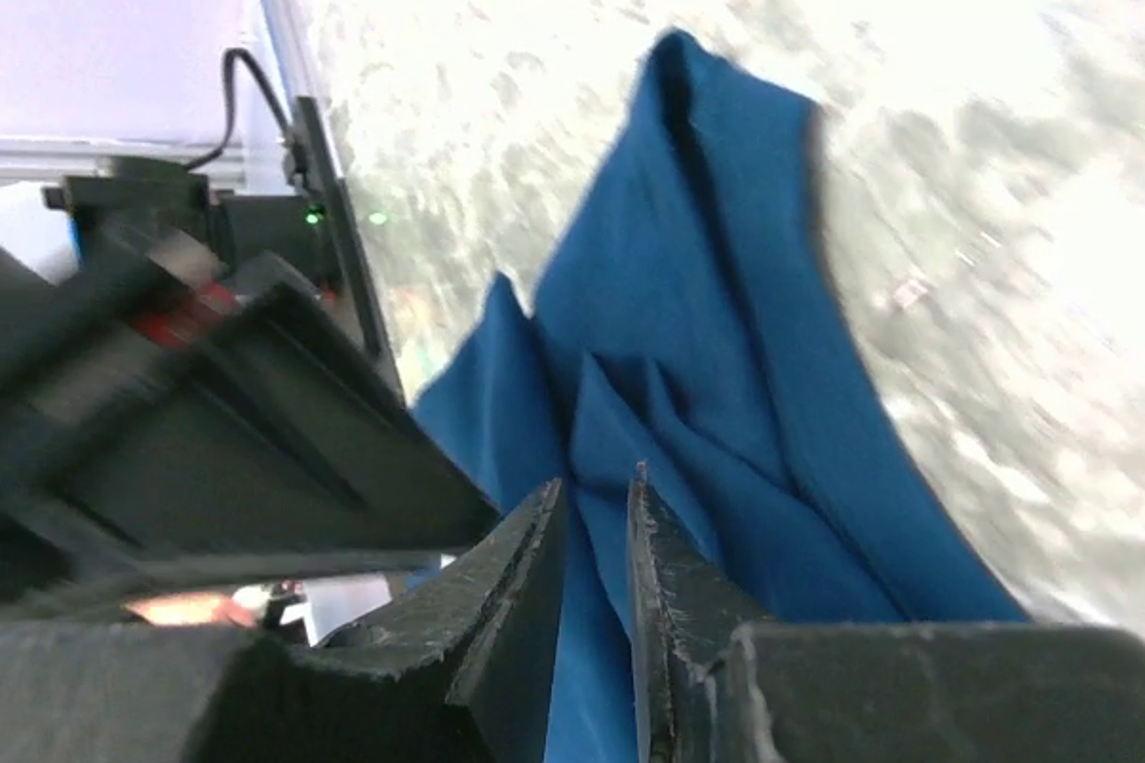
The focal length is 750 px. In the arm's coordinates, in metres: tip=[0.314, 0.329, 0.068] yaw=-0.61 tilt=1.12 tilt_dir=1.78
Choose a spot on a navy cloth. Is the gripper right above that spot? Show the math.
Navy cloth: pixel (685, 347)
Spot straight below the gripper: (756, 463)
Gap right in the picture ~ -0.027 m
Gap up in the picture ~ 0.024 m
Picture right, in the arm's axes = (cos(yaw), sin(yaw)) = (cos(-0.61), sin(-0.61)) = (0.820, -0.573)
Picture up, in the arm's axes = (-sin(yaw), cos(yaw)) = (0.573, 0.820)
Move = gap right * picture right + gap up * picture up = -0.027 * (0.820, -0.573) + 0.024 * (0.573, 0.820) = (-0.008, 0.035) m
Goal = tip + move = (0.314, 0.329) + (-0.008, 0.035) = (0.306, 0.364) m
Length of the move = sqrt((-0.008)**2 + 0.035**2) = 0.036 m
Lined up (within 0.02 m)? 0.036 >= 0.02, so no
